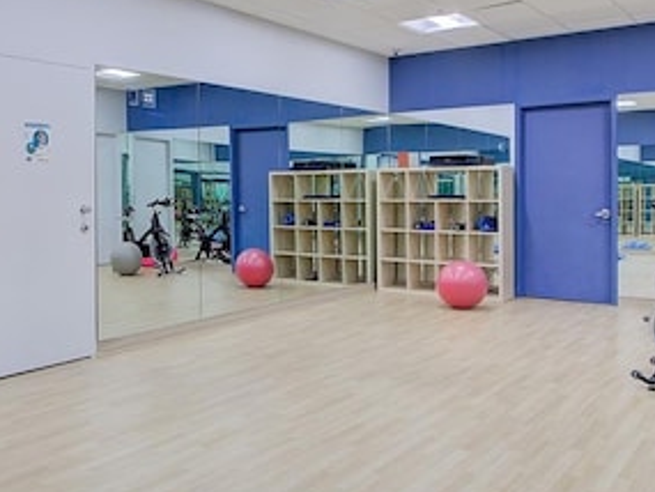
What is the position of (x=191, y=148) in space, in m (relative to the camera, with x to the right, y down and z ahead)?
(-1.38, -0.99, 7.03)

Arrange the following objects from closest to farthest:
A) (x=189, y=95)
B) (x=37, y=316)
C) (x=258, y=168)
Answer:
(x=37, y=316) < (x=189, y=95) < (x=258, y=168)

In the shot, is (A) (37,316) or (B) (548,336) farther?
(B) (548,336)

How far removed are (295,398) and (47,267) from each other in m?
2.11

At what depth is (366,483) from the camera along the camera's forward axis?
3.43m

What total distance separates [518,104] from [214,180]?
410 cm

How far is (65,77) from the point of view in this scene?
530 centimetres

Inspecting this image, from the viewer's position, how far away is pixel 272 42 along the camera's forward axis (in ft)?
25.7

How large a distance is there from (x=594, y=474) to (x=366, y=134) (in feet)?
21.3

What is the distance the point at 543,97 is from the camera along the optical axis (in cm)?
919

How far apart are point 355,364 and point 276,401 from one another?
117 centimetres

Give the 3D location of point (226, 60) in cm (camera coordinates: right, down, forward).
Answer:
(-104, -189, 711)

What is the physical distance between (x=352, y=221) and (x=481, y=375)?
4.31m

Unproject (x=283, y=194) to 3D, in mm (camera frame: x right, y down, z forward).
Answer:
(-577, -654, 8915)

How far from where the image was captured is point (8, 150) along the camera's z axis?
4851 millimetres

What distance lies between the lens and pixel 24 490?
10.3ft

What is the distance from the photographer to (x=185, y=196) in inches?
284

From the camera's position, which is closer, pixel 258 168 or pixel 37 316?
pixel 37 316

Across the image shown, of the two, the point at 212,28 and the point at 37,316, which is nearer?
the point at 37,316

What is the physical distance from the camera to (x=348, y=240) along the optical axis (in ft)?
31.2

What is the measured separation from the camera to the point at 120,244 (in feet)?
21.3

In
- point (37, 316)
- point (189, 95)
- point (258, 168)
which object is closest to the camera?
point (37, 316)

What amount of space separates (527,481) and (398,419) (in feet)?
3.16
